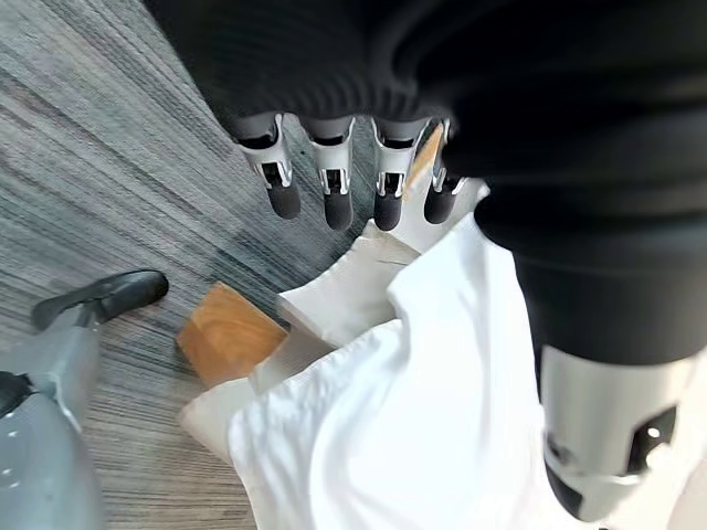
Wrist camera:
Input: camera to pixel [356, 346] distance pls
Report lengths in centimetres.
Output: 31.7 cm.
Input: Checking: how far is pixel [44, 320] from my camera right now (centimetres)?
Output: 50.1 cm.
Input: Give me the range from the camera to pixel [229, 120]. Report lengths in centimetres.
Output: 9.8 cm.
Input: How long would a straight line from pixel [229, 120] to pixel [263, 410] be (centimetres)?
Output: 30.0 cm.
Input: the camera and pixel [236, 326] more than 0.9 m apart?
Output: No.
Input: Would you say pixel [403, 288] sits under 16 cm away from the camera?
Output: No.
